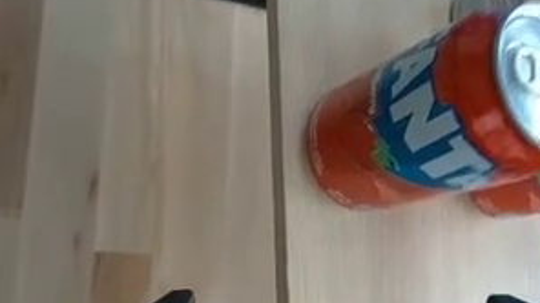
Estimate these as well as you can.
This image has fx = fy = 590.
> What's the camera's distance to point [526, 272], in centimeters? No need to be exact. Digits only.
35
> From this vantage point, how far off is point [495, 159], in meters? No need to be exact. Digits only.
0.20
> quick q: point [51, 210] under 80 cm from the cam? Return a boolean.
true
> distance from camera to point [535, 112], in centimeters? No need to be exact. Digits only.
20
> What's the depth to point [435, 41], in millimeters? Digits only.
220
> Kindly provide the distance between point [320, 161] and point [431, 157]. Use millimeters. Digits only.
69
